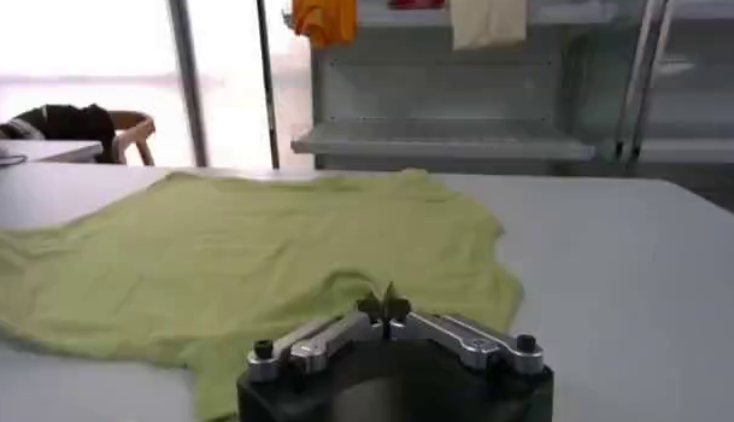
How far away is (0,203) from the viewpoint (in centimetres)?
58.5

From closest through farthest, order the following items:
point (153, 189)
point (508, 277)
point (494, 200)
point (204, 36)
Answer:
point (508, 277) < point (494, 200) < point (153, 189) < point (204, 36)

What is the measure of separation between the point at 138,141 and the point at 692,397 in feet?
5.97

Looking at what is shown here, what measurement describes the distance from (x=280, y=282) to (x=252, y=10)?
1.70 meters

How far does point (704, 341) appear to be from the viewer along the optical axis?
0.27 m

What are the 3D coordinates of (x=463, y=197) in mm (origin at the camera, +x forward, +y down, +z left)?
(558, -19, -135)

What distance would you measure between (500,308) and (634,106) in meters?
0.94

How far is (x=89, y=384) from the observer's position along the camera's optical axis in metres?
0.25

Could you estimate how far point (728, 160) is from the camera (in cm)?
109.6

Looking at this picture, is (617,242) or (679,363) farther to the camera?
(617,242)

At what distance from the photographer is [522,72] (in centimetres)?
142.7

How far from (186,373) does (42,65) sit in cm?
247.9

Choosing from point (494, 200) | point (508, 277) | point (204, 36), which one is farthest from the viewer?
point (204, 36)

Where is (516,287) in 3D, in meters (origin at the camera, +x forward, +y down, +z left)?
(0.340, 0.066, -0.129)

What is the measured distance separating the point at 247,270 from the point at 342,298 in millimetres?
104

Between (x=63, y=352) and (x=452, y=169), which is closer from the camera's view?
(x=63, y=352)

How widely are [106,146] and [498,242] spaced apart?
193.4 centimetres

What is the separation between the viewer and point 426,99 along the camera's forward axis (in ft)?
4.96

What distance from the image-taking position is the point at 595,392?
9.22 inches

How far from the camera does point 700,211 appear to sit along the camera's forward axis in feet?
1.65

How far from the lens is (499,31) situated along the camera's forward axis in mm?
1069

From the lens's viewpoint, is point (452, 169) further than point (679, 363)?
Yes

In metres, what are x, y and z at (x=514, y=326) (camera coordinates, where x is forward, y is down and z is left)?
(0.296, 0.087, -0.111)
